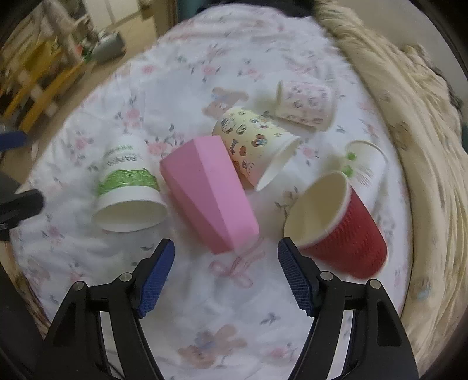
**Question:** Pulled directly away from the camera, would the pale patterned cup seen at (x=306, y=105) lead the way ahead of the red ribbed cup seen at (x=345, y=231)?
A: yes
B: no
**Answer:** A

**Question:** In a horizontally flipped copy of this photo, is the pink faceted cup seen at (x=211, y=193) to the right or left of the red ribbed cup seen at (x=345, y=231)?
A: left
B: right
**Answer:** B

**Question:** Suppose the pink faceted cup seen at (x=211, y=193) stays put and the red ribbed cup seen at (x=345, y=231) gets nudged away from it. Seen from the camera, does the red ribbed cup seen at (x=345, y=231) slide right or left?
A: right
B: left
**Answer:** A

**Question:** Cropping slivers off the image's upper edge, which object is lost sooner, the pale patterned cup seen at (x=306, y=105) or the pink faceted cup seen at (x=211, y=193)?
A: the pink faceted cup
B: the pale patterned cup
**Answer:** B

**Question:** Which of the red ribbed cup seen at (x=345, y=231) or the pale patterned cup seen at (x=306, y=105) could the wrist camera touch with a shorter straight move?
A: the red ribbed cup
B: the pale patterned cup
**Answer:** A

